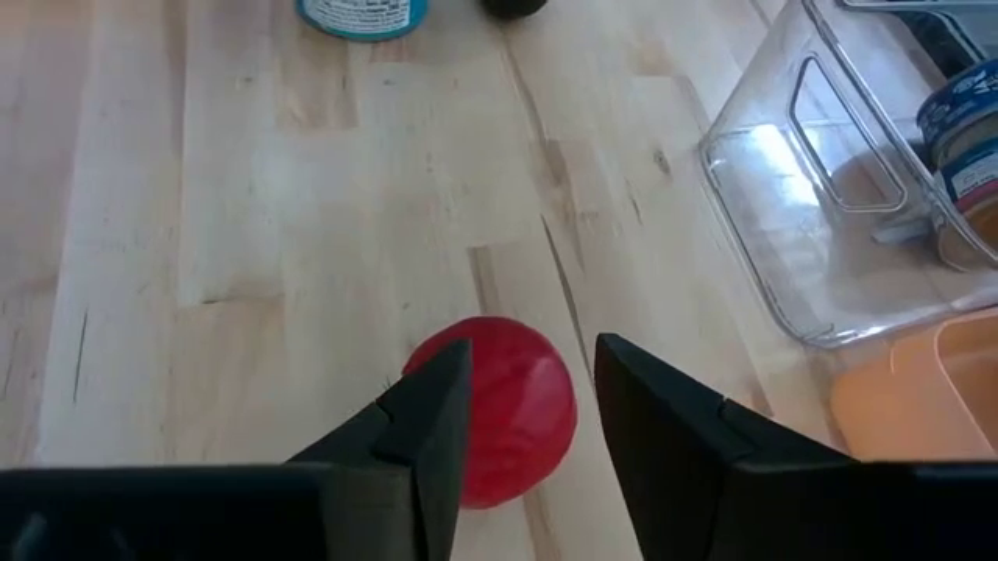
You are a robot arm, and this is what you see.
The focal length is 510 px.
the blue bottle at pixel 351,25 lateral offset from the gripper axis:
Left: 9 centimetres
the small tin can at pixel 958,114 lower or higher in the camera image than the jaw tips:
Higher
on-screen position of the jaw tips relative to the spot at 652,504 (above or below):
Above
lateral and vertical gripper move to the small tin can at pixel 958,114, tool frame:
Right: 26 centimetres, up: 4 centimetres
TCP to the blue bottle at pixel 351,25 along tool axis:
23 centimetres
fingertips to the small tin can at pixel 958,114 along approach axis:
22 centimetres
